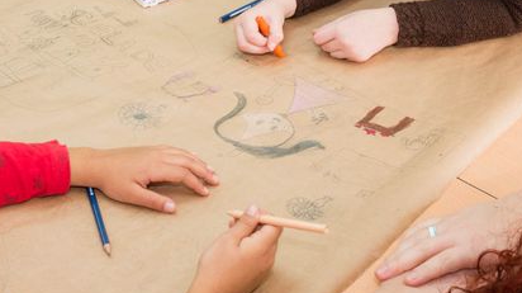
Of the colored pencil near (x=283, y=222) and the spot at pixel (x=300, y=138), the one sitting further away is the spot at pixel (x=300, y=138).
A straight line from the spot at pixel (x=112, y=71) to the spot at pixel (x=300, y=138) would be twenty-five centimetres long.
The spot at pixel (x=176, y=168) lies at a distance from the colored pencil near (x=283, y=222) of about fifteen centimetres.
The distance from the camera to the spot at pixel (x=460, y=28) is one hundred forty-seven centimetres.
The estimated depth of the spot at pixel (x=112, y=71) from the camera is one hundred forty-five centimetres.
